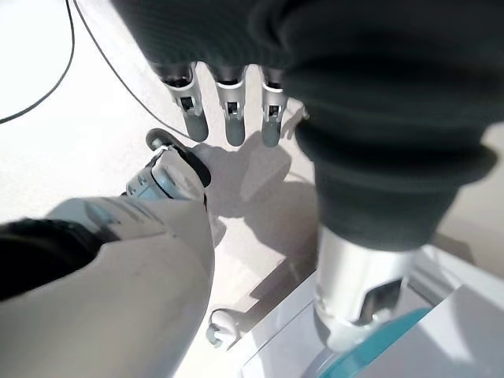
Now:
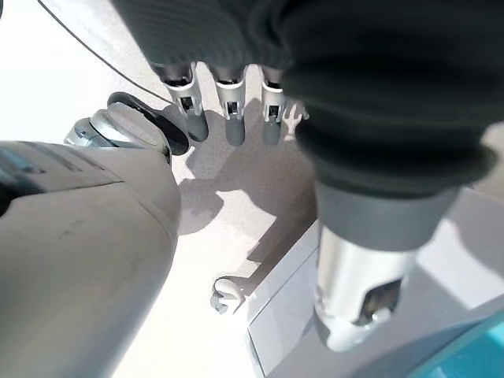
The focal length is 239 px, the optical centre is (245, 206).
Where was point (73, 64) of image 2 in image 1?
[120, 100]
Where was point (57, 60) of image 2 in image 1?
[106, 94]
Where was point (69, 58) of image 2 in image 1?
[118, 95]
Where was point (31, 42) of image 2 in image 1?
[87, 77]
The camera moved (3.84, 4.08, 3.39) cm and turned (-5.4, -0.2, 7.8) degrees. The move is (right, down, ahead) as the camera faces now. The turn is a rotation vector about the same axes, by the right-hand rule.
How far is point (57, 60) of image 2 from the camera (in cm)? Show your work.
In image 1: (106, 94)
Lens distortion: small
Without the rotation = (106, 94) rotated by (5.4, 0.2, -7.8) degrees = (85, 87)
Disparity in x = 85 - 57 = 28 px
Pixels from centre = 85 - 245 = -160 px
Depth = (focal length * move right - pixels from centre * move ahead) / disparity = (239 * 3.84 - (-160) * 3.39) / 28 = (917.76 - (-542.4)) / 28 = 1460.16 / 28 = 52.1 cm
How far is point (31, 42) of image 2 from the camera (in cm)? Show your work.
In image 1: (87, 77)
Lens distortion: too large to triangulate
Depth by eye ~ 50.3 cm
